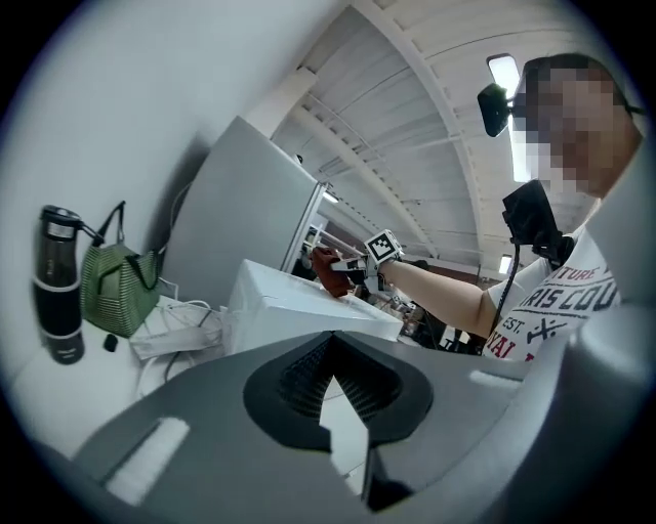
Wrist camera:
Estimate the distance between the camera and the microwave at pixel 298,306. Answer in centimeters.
That's 24 cm.
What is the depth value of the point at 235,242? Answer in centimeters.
Maybe 57 cm.
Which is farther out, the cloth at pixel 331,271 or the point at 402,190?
My answer is the point at 402,190.
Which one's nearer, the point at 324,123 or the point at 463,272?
Pretty sure it's the point at 324,123.
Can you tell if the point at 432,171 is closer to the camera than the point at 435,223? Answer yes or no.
Yes.
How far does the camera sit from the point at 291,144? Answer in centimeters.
243 cm from the camera.
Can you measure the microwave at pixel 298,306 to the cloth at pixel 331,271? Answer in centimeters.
roughly 20 cm
